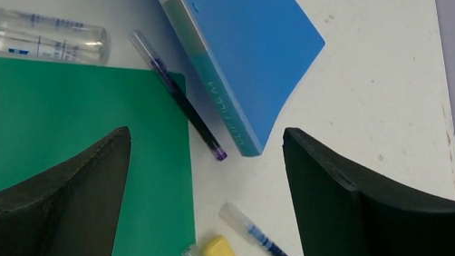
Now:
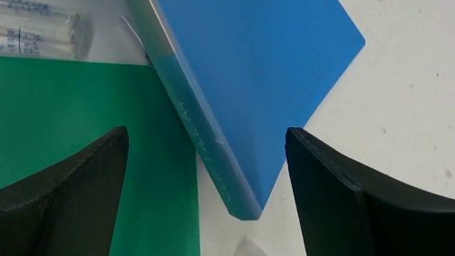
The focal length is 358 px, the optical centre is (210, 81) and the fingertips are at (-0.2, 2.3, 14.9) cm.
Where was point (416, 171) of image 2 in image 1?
[357, 155]
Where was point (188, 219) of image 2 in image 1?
[184, 188]
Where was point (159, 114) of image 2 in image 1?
[159, 108]
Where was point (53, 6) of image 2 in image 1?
[87, 25]
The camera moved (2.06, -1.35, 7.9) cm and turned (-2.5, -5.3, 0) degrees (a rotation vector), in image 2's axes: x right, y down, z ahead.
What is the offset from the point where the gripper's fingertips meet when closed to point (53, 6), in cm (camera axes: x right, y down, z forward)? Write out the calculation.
Same point in image 1: (87, 25)
Lens distortion: small
Corrected for the turn = (87, 25) rotated by (2.5, 5.3, 0) degrees = (122, 11)
Shift in x = 122 - 53 = 69 px
Pixels from centre = 122 - 210 = -88 px
Depth = (focal length * move right - pixels from centre * move ahead) / shift = (358 * 2.06 - (-88) * 7.9) / 69 = (737.48 - (-695.2)) / 69 = 1432.68 / 69 = 20.8 cm
Right of the camera = (x - centre x) * depth / focal length = (53 - 210) * 20.8 / 358 = -9.1 cm
Down from the camera = (y - centre y) * depth / focal length = (6 - 81) * 20.8 / 358 = -4.4 cm
Offset = (right, down, depth) - fingertips = (-9.1, -4.4, 20.8) - (-0.2, 2.3, 14.9) = (-8.9, -6.7, 5.9) cm
Is that point where the fingertips would close? no
